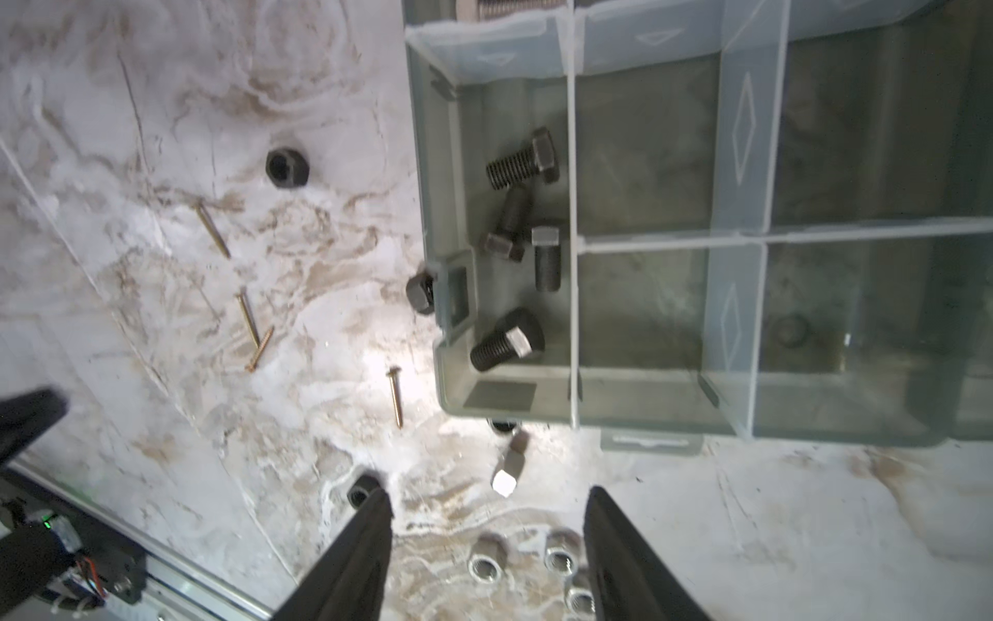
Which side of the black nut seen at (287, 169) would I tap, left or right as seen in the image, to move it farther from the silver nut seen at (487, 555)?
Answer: right
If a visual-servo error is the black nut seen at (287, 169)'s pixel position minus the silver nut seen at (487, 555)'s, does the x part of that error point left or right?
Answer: left
